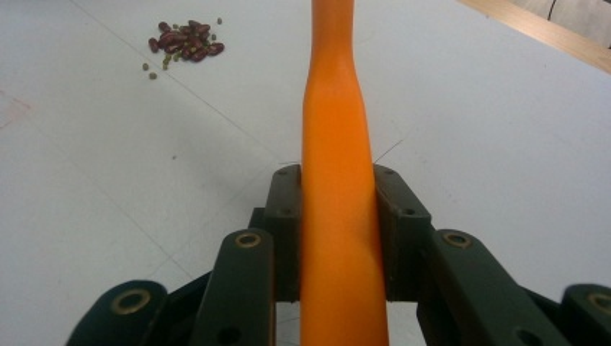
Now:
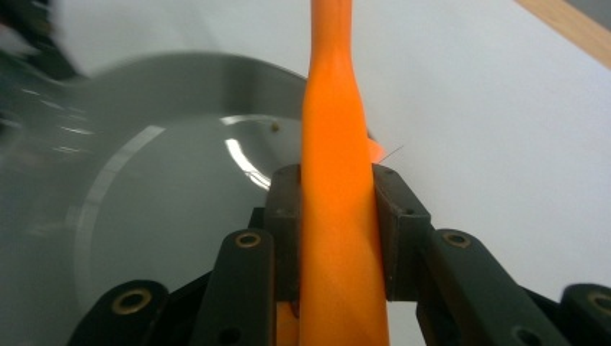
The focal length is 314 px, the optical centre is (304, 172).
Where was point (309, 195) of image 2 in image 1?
moved
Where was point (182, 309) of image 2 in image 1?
on the gripper
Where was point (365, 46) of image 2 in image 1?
out of view
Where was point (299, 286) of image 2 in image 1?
on the gripper
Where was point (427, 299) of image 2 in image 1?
on the gripper
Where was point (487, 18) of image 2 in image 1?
out of view
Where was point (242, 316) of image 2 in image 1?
on the gripper
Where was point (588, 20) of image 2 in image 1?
out of view
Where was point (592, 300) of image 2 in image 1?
on the gripper
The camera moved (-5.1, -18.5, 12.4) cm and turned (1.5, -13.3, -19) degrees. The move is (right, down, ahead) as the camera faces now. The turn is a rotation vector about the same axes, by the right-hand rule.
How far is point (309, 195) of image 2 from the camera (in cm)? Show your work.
Same point in image 1: it moved, so can't triangulate
Depth ≈ 9.2 cm
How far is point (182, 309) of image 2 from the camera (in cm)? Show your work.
Same point in image 1: it moves with the camera, so can't triangulate
Depth ≈ 6.4 cm
